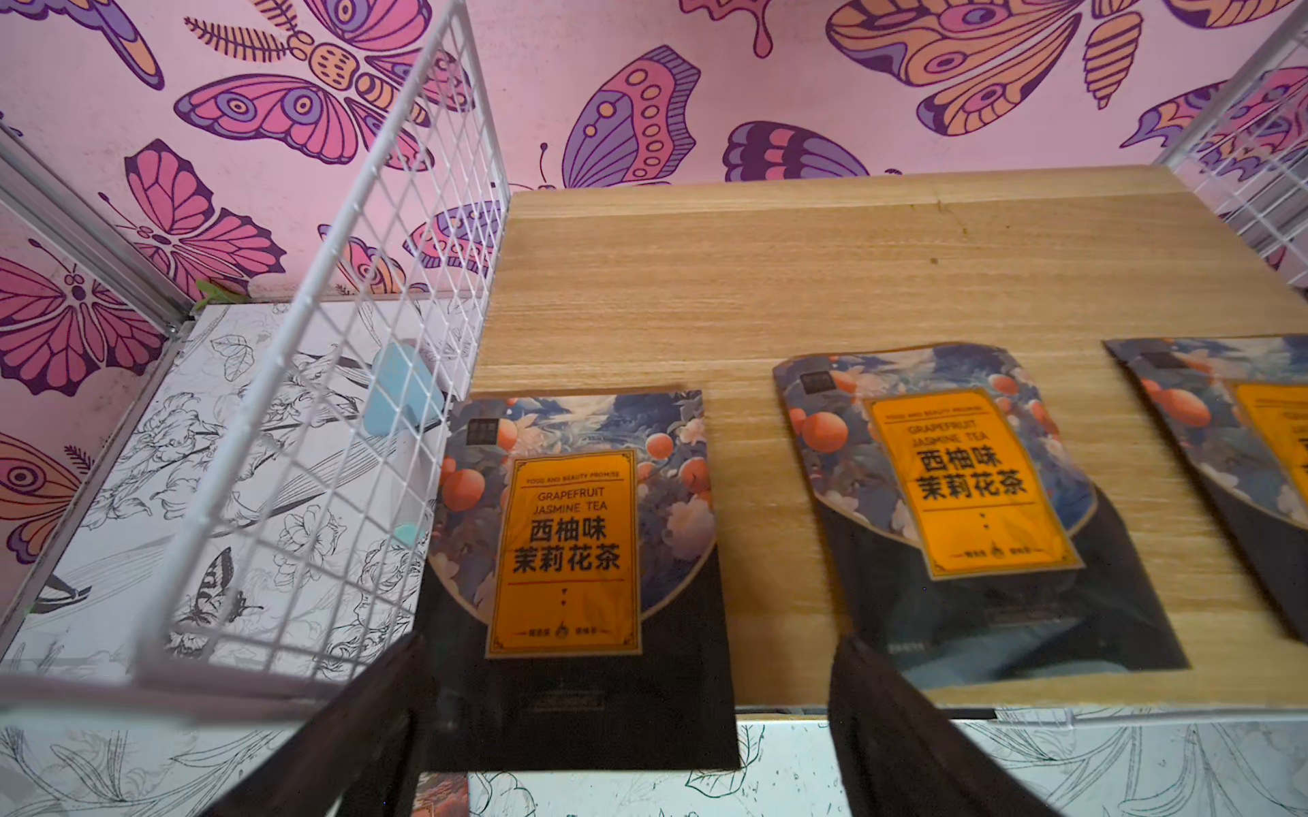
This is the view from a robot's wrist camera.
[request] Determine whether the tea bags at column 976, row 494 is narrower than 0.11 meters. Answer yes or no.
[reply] Yes
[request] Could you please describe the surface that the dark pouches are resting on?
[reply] They are resting on a light brown board with a wood-grain look.
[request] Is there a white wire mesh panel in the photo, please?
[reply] Yes, there is.
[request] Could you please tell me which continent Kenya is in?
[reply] Kenya is in Africa.
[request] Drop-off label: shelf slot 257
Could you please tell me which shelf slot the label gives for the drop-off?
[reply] Shelf slot 257.
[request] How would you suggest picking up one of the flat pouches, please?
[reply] Grip it gently by the edges.
